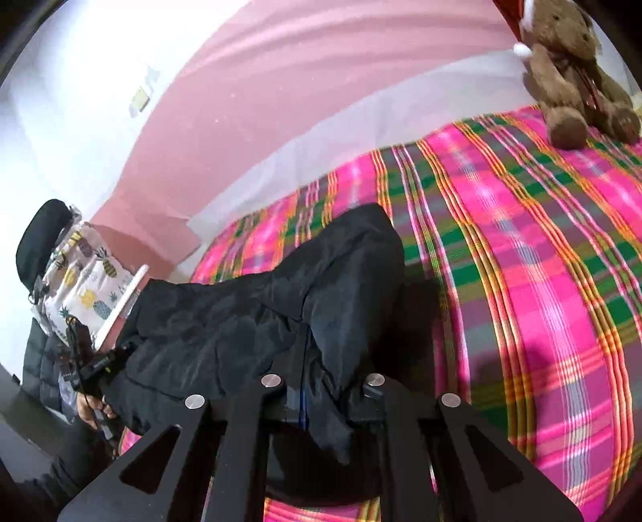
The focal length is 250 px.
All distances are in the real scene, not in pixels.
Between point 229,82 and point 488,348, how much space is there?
845 millimetres

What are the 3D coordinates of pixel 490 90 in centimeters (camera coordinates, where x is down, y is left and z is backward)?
(-47.7, -46.0, -40.2)

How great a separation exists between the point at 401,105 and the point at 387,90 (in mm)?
55

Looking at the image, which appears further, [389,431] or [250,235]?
[250,235]

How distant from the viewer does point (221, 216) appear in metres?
0.952

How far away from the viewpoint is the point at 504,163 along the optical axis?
0.351m

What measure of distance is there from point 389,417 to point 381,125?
27.55 inches

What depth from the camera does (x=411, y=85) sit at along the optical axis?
1.550ft

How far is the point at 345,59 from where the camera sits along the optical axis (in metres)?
0.458

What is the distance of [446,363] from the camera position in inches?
8.85

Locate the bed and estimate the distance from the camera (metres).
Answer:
(522, 261), 0.232 metres

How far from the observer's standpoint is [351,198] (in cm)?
55.7

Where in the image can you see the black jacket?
(248,321)

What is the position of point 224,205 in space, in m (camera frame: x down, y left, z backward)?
(-0.252, 0.373, -0.906)

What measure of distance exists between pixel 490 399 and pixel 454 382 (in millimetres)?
45

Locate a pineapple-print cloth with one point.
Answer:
[84, 289]

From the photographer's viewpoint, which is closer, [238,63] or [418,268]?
[418,268]

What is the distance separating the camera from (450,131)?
1.625 feet

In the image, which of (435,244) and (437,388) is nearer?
(437,388)

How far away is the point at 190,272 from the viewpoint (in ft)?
4.193
